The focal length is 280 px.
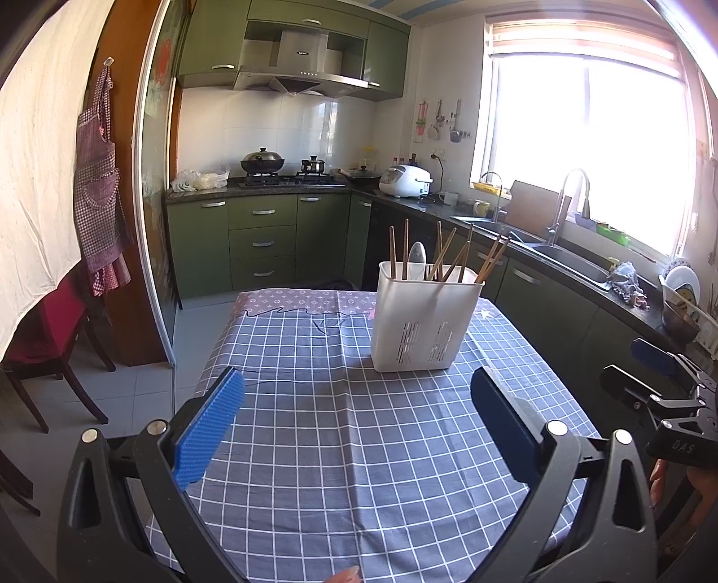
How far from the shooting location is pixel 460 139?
5.187ft

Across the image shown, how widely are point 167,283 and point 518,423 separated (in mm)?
1767

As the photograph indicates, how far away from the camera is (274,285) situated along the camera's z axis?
6.429 feet

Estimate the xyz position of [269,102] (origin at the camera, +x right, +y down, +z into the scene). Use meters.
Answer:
(-0.686, -1.515, 1.726)

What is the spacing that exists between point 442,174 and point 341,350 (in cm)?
175.7

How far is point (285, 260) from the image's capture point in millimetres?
1903

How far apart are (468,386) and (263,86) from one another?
2.249 meters

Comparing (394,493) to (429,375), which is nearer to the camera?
(394,493)

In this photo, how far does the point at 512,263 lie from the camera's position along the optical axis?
2.974 feet

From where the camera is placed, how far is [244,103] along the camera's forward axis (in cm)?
163.8

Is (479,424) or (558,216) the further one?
(558,216)

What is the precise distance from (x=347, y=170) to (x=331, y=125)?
0.454 m

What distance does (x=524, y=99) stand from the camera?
1.161 m

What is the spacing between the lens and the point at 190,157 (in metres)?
1.627

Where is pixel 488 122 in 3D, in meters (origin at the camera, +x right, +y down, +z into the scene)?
(0.876, -1.144, 1.429)

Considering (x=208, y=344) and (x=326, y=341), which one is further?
(x=208, y=344)

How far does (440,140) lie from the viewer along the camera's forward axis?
1.723m

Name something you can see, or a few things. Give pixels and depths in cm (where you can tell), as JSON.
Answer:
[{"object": "white plastic utensil holder", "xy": [424, 316], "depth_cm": 35.9}, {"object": "pale spoon", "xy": [416, 258], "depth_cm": 38.7}, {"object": "blue-grey checked cloth", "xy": [359, 425], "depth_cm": 31.6}, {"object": "red chair", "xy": [40, 332]}]
